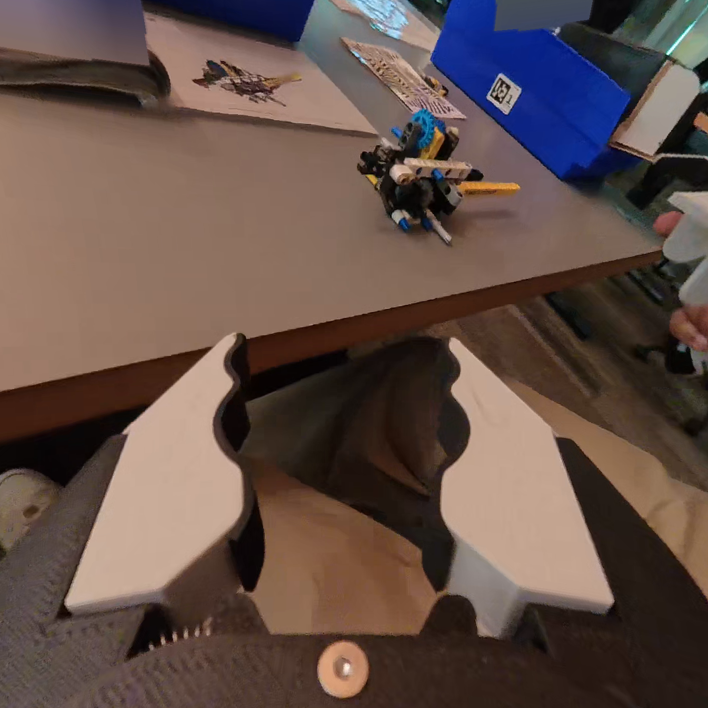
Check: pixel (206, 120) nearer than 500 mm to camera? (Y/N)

Y

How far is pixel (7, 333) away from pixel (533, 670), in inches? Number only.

6.8

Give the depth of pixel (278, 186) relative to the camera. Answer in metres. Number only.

0.271

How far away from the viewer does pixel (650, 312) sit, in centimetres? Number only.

250.2

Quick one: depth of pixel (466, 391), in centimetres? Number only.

10.5

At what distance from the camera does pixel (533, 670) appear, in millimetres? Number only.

48

